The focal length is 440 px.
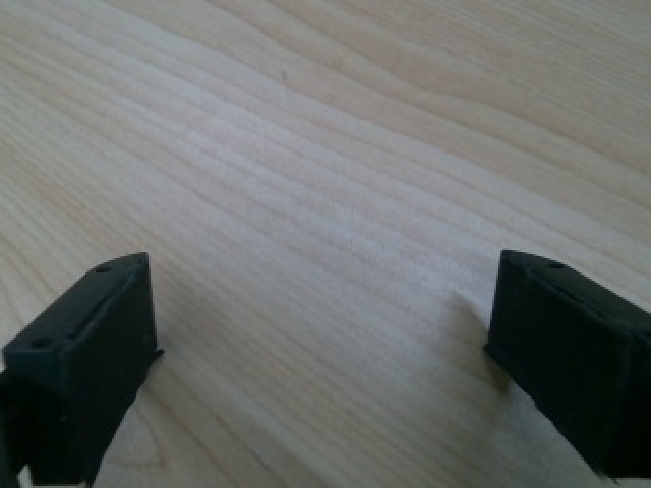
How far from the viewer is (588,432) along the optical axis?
7.0 cm

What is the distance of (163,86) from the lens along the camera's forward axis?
12.9 cm

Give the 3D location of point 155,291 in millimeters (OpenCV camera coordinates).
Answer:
(-41, 12, 104)

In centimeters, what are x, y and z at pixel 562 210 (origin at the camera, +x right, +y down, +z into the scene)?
(6.3, -0.9, 12.3)

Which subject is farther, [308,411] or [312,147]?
[312,147]

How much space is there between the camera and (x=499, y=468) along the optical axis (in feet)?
0.314

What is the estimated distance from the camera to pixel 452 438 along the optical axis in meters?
0.097

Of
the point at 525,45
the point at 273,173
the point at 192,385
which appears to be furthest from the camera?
the point at 525,45

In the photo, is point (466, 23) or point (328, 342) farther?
point (466, 23)

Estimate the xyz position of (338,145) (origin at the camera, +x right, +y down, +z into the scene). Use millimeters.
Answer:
(3, -28, 126)

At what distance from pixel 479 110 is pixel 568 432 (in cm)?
9.3

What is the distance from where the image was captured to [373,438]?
0.095 meters

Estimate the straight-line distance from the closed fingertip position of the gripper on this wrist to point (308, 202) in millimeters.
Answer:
18

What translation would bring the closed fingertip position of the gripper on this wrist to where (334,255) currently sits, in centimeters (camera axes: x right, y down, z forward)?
(0.3, -0.4, -0.1)

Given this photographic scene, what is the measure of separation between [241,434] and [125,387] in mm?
31

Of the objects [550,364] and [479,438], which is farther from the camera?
[479,438]

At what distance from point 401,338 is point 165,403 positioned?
5.5 cm

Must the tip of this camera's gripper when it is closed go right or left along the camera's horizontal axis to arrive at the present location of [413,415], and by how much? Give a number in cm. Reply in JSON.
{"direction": "right", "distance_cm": 2.0}

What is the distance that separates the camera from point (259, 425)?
0.093 metres

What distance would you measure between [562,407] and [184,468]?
0.071 m

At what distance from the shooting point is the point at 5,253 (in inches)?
4.08

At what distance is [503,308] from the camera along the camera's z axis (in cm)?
8.7

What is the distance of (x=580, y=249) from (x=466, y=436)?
0.188 ft

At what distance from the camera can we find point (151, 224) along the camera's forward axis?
0.110 meters

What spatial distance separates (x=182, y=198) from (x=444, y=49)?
0.096m

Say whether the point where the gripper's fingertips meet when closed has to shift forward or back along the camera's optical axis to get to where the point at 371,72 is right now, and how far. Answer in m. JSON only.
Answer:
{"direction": "forward", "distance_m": 0.026}

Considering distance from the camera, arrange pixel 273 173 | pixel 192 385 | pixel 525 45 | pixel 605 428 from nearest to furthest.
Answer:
1. pixel 605 428
2. pixel 192 385
3. pixel 273 173
4. pixel 525 45
